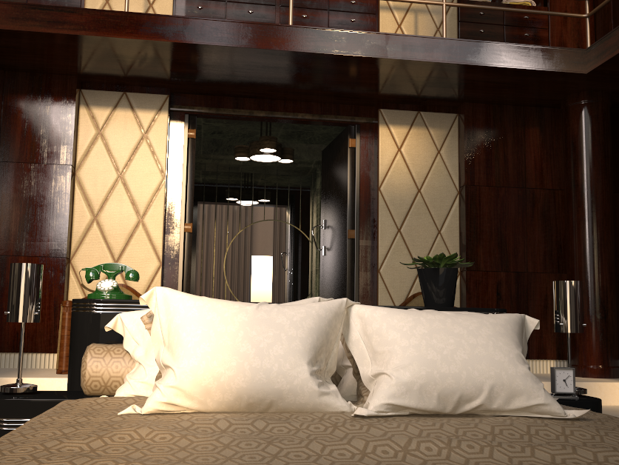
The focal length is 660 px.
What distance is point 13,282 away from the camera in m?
1.96

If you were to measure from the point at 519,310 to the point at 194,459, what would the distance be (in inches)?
157

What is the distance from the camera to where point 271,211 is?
21.3ft

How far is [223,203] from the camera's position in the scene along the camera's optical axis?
253 inches

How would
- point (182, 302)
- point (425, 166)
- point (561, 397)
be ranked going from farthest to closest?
point (425, 166)
point (561, 397)
point (182, 302)

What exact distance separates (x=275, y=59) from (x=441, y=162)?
149 centimetres

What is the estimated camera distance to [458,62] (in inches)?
162

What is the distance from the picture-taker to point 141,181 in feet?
14.5

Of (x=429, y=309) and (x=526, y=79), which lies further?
(x=526, y=79)

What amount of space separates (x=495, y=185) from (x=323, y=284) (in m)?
1.56

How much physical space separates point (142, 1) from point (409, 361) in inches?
152

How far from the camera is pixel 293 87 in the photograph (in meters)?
4.53

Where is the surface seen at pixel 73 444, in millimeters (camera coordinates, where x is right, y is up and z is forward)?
(-399, -358, 1090)

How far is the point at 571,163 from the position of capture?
457 cm

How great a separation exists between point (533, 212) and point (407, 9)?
1758mm

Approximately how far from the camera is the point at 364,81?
14.5 ft

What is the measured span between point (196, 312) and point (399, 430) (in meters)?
0.56

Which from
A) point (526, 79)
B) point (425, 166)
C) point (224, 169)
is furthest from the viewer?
point (224, 169)

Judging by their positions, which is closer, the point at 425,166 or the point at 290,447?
the point at 290,447

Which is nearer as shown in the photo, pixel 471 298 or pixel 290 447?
pixel 290 447

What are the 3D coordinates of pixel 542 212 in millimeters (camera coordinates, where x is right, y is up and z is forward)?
(1677, 140, 4778)

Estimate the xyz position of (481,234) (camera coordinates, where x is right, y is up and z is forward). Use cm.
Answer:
(121, -1, 467)

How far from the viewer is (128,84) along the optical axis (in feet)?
14.8
